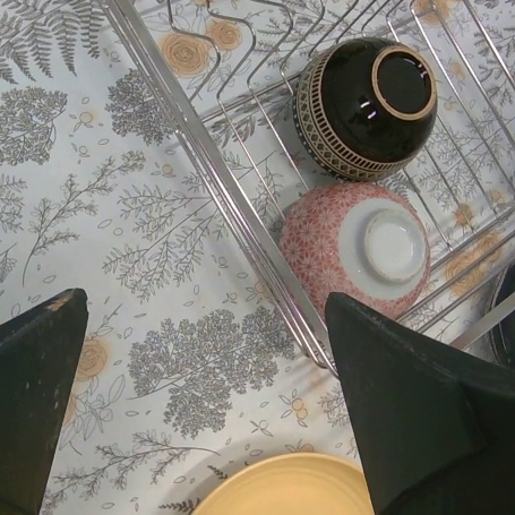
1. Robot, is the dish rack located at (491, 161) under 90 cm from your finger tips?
Yes
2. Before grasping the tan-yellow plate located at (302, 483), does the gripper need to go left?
No
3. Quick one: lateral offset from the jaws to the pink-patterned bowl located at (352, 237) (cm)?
Just about 9.5 cm to the right.
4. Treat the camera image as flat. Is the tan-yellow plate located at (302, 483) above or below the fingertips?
In the camera image, the tan-yellow plate located at (302, 483) is below the fingertips.
